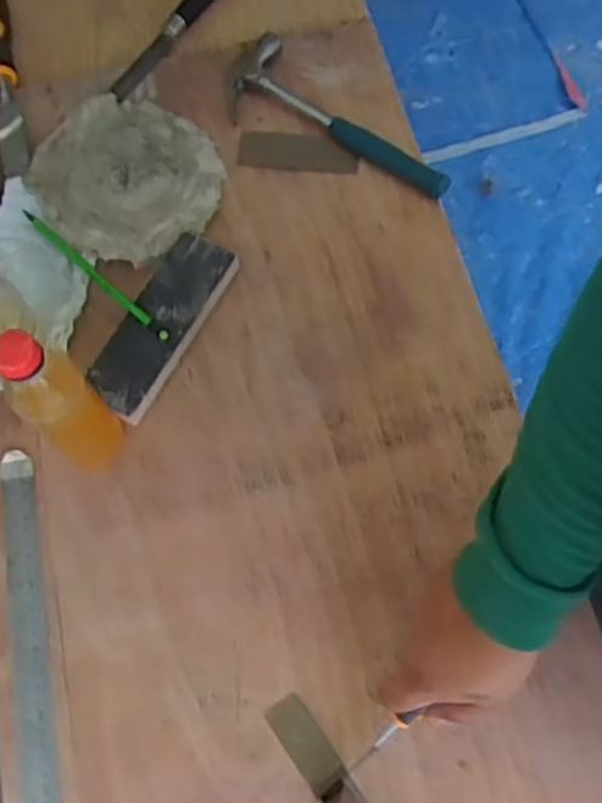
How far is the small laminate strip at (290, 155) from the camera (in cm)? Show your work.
Edge pixels: (237, 151), (357, 160)
Actual size ≈ 12.1 cm
Size in pixels = √((357 − 237)² + (160 − 151)²) = 120 px
Focal length ≈ 760 px
Distance from the camera = focal length × actual size / size in pixels = 760 × 12.1 / 120 = 76.6 cm
